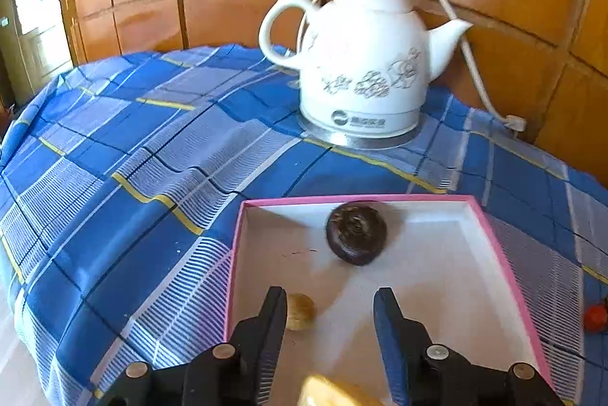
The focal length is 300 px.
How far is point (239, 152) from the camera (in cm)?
29.4
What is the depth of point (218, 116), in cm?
33.0
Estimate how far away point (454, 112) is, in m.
0.40
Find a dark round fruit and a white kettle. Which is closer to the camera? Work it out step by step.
Dark round fruit: pixel (356, 230), depth ≈ 20.6 cm
White kettle: pixel (367, 60), depth ≈ 25.0 cm
Comparison: 20.6 < 25.0
Answer: dark round fruit
